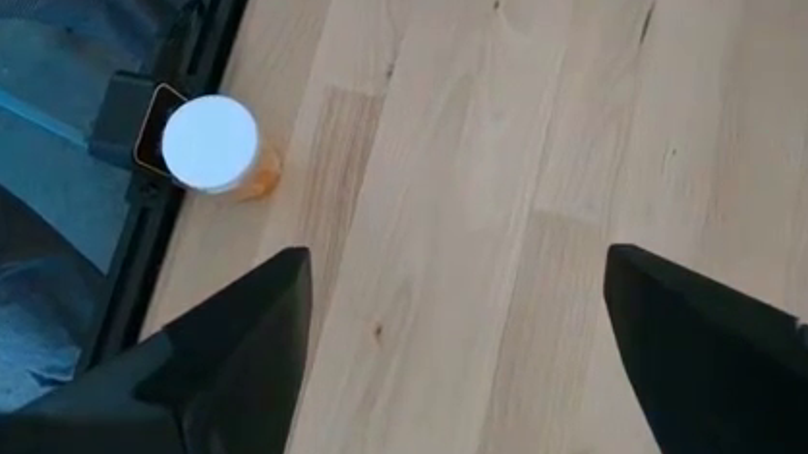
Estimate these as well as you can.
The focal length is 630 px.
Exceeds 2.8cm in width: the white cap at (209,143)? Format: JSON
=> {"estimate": true}
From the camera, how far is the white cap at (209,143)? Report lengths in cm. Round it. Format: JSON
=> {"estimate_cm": 29}
